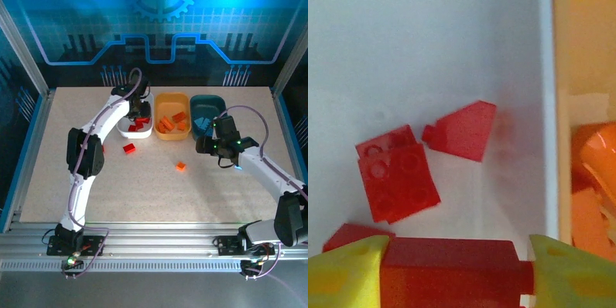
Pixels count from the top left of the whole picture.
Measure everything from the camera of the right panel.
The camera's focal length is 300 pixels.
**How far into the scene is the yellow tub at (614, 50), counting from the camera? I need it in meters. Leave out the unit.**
0.200

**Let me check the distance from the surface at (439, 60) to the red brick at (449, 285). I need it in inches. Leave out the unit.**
5.5

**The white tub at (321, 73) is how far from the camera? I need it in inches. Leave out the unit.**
6.9

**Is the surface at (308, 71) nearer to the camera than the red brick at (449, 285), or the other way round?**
red brick at (449, 285)

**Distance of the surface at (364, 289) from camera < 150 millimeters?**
Yes.

